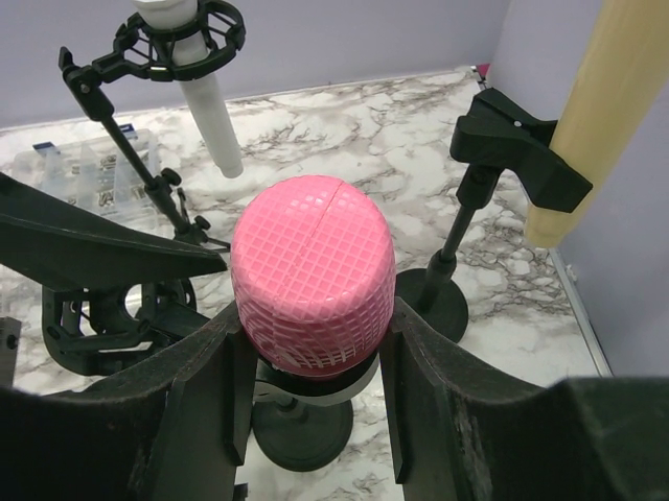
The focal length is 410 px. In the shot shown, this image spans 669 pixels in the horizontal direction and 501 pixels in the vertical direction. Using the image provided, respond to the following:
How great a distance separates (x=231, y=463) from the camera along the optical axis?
0.338 feet

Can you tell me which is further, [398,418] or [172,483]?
[398,418]

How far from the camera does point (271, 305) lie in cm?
8.6

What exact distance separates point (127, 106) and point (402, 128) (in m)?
0.458

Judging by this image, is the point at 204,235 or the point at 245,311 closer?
the point at 245,311

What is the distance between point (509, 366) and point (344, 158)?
1.190ft

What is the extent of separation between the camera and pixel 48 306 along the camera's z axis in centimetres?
28.0

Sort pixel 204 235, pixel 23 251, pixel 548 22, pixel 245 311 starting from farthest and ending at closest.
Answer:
pixel 548 22, pixel 204 235, pixel 23 251, pixel 245 311

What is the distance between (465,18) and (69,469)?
73.5 centimetres

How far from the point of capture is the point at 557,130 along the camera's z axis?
0.205 m

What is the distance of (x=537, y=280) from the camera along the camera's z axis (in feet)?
1.695

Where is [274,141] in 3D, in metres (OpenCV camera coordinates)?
(-0.098, -0.173, 0.637)

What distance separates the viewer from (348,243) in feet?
0.301

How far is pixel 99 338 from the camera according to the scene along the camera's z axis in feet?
0.899

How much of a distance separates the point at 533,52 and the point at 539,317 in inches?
14.80

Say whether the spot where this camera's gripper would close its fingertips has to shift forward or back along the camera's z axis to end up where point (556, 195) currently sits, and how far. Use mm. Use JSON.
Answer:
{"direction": "forward", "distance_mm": 71}

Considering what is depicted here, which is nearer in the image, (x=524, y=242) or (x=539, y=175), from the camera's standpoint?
(x=539, y=175)

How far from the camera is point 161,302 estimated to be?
0.288 m

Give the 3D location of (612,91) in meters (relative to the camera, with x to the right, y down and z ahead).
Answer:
(0.115, -0.067, 0.169)

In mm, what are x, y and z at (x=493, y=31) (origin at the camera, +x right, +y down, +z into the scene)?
(253, -357, 656)

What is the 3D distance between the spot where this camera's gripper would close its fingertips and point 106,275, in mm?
92

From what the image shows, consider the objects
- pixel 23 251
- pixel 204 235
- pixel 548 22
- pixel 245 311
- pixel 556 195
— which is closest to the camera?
pixel 245 311

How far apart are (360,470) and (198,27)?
43.6cm

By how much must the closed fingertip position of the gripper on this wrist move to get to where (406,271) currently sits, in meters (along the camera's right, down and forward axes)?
(0.093, 0.005, 0.370)

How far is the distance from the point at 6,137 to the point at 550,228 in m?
0.808

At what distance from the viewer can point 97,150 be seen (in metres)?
0.609

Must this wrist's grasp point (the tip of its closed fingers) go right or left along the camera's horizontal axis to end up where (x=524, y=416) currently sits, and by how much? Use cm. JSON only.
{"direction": "right", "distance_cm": 2.6}
